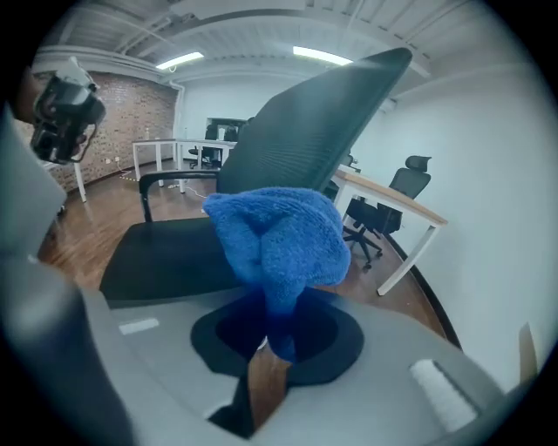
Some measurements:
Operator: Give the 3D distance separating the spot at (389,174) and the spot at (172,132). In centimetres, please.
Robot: 559.7 cm
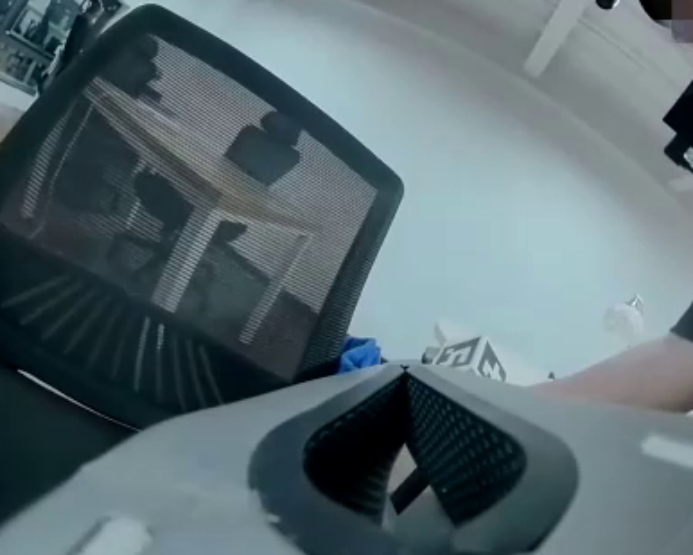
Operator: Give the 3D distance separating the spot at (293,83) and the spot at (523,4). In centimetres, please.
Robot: 201.5 cm
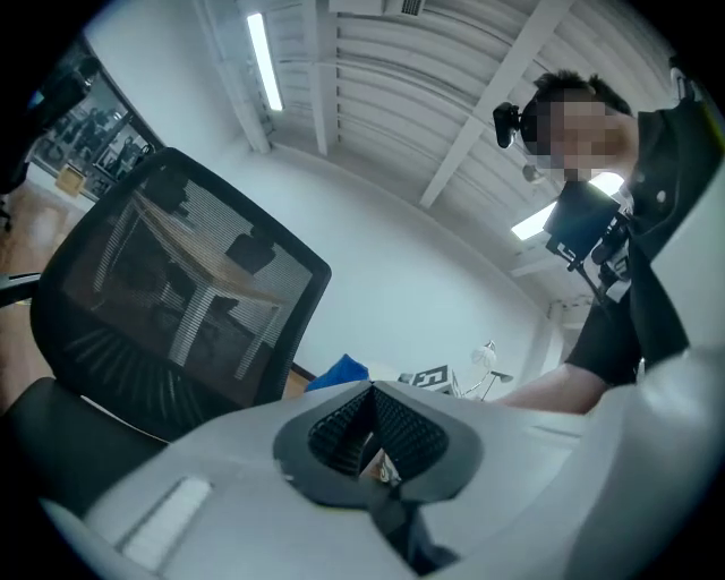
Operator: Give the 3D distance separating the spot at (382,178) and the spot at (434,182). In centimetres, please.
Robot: 76.9 cm
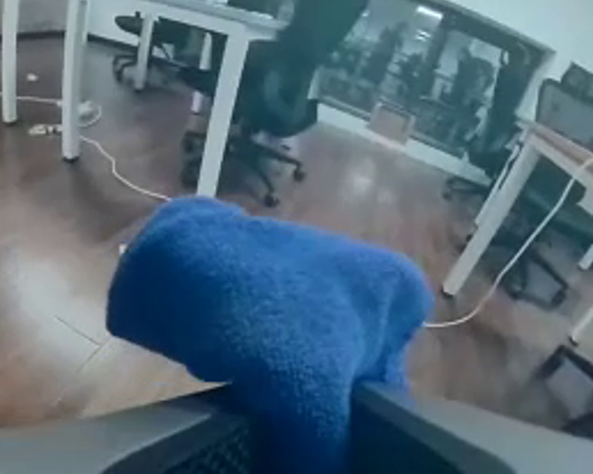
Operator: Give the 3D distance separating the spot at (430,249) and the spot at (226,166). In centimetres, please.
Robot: 111.6 cm
